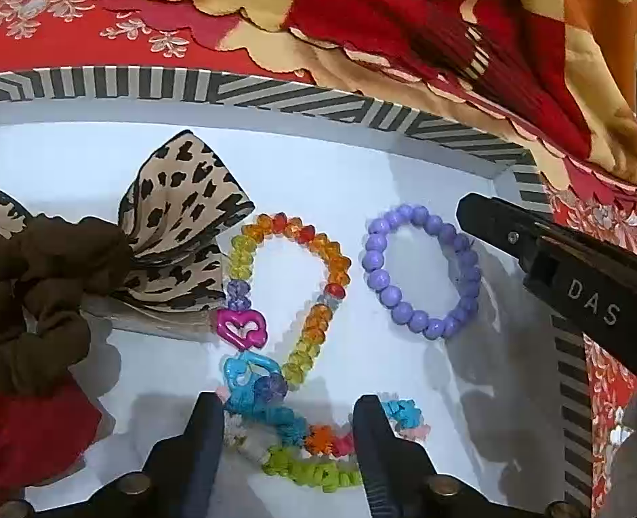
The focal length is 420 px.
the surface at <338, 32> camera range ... 246 millimeters
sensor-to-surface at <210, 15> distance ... 228 millimeters
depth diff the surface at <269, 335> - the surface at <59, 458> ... 59 millimeters
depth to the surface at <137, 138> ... 177 millimeters
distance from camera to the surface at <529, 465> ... 186 millimeters
